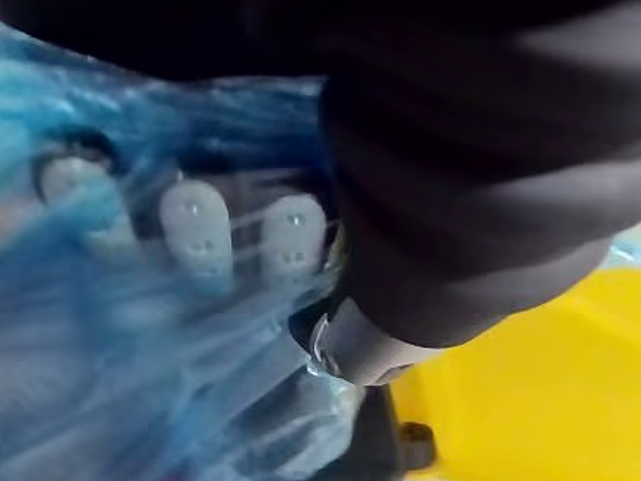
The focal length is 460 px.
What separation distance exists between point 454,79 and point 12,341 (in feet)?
0.358

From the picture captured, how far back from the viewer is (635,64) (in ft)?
0.172

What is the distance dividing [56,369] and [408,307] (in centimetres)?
8.6

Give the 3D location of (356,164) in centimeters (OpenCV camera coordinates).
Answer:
(0.6, -1.2, 7.8)

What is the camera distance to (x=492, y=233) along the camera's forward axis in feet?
0.236

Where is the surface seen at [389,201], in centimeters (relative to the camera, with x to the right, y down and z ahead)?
(1.1, -0.6, 7.8)

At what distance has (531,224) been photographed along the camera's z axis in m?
0.069

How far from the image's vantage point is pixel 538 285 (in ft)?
0.273

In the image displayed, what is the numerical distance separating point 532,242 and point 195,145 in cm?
7.5

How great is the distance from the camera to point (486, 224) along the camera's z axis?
0.071 metres

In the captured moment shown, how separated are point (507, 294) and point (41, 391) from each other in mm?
109

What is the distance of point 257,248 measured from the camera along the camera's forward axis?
0.347 ft

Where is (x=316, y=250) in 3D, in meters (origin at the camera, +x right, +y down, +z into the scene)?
(-0.001, 0.002, 0.105)

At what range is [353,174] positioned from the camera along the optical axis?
0.080 meters

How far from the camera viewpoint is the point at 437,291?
3.36 inches

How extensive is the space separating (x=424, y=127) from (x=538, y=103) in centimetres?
1.5

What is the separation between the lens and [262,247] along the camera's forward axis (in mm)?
106
